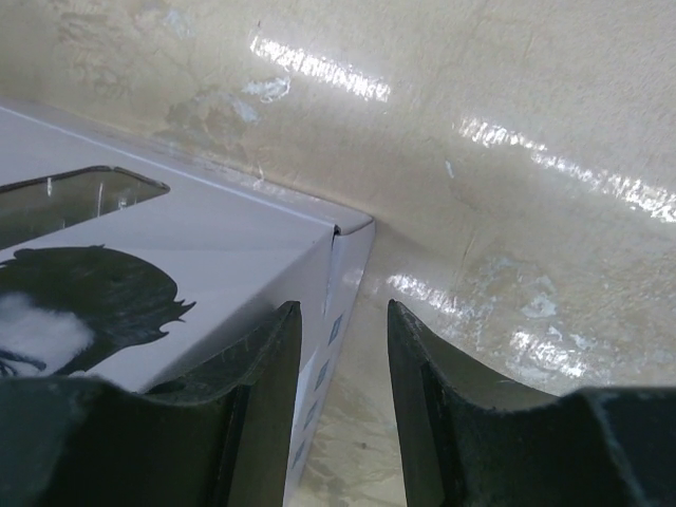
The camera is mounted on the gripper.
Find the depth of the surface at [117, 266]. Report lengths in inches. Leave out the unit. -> 5
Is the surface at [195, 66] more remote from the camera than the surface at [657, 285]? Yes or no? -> Yes.
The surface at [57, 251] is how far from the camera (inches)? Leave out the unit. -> 5
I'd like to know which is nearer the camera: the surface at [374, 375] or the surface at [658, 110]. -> surface at [658, 110]
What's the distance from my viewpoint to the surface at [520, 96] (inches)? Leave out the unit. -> 8
